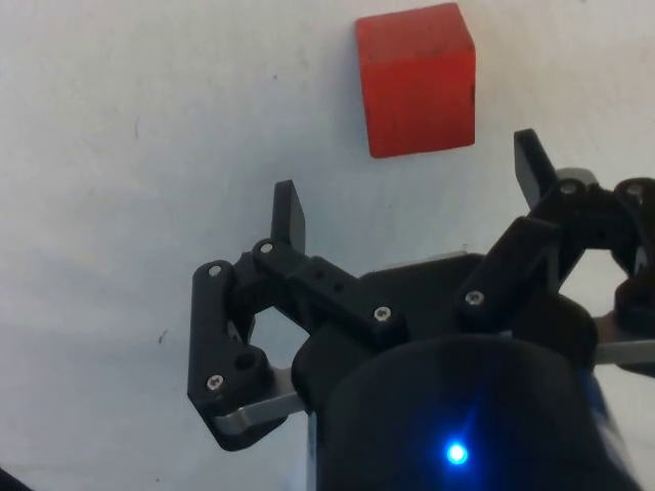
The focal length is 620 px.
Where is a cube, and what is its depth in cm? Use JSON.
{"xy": [417, 53], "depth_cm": 26.4}
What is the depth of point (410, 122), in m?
0.281
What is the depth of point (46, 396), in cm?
50.3
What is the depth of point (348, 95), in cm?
32.8
